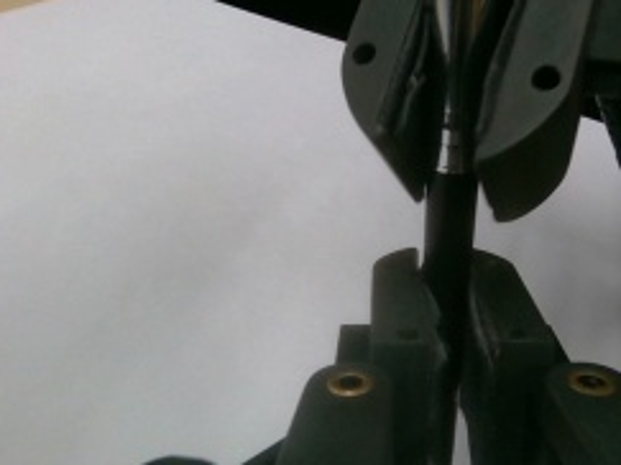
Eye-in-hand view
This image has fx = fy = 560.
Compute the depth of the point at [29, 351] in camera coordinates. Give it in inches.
Somewhere near 8.9 inches.
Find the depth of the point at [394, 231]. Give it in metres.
The depth is 0.310 metres.
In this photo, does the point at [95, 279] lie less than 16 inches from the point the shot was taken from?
yes
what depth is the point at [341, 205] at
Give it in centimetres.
I'd say 32.2 centimetres.
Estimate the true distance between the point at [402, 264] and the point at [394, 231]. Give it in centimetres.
~21.8 centimetres
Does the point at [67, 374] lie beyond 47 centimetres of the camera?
no
